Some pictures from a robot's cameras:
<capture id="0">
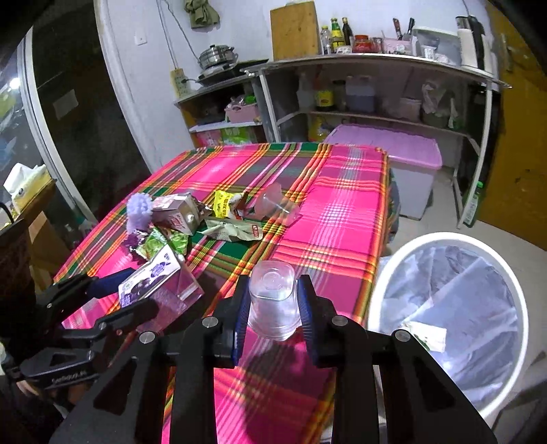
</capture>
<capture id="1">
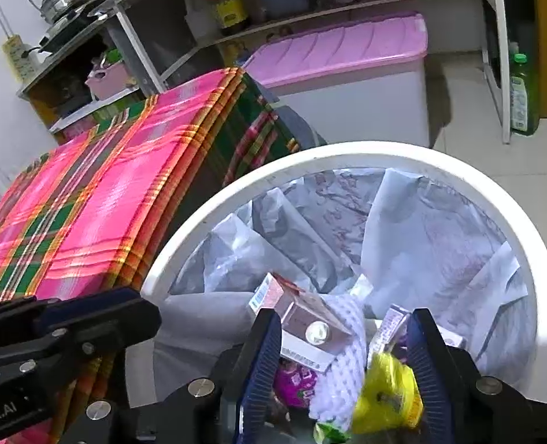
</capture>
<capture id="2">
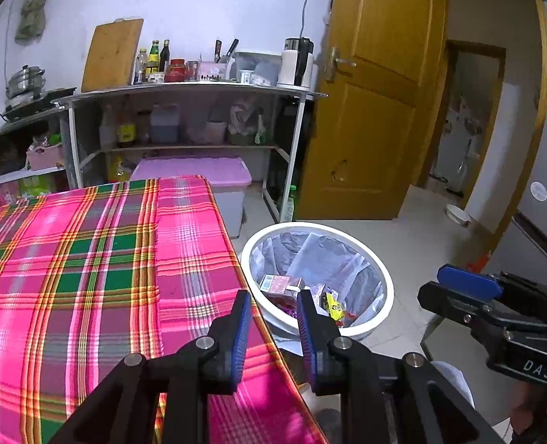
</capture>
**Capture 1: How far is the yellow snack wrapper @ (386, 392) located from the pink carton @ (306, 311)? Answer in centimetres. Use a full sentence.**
The yellow snack wrapper @ (386, 392) and the pink carton @ (306, 311) are 7.0 cm apart.

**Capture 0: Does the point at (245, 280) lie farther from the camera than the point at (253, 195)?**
No.

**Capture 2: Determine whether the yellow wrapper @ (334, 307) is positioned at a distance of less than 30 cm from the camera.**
No.

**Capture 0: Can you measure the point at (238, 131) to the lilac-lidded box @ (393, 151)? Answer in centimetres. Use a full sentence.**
Measured point to point, the point at (238, 131) and the lilac-lidded box @ (393, 151) are 89.5 cm apart.

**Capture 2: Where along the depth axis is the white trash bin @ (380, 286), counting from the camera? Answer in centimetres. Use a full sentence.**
The camera is separated from the white trash bin @ (380, 286) by 35.8 cm.

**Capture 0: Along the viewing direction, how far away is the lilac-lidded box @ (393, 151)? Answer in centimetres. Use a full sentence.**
The lilac-lidded box @ (393, 151) has a depth from the camera of 71.1 cm.

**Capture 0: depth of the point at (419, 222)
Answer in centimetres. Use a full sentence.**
From where the picture was taken, the point at (419, 222) is about 83.4 cm away.

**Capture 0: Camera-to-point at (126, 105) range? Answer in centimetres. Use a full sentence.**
From the lens, the point at (126, 105) is about 96.0 cm away.

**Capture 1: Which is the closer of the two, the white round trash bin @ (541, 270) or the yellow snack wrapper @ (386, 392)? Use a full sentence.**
The nearer to the camera, of the white round trash bin @ (541, 270) and the yellow snack wrapper @ (386, 392), is the white round trash bin.

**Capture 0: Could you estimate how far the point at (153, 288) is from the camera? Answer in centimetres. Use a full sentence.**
From the lens, the point at (153, 288) is about 14.1 cm away.

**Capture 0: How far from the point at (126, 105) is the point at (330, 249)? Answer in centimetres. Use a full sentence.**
The distance of the point at (330, 249) from the point at (126, 105) is about 152.9 cm.

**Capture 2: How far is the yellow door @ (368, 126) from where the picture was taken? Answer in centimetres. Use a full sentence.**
The camera sees the yellow door @ (368, 126) at a depth of 118.4 cm.

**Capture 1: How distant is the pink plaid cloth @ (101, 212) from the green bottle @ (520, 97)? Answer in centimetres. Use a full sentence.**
The estimated distance from the pink plaid cloth @ (101, 212) to the green bottle @ (520, 97) is 95.6 cm.

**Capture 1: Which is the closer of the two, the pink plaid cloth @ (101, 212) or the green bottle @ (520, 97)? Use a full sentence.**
The nearer to the camera, of the pink plaid cloth @ (101, 212) and the green bottle @ (520, 97), is the pink plaid cloth.

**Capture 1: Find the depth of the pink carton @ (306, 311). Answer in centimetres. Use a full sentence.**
From the lens, the pink carton @ (306, 311) is about 21.5 cm away.

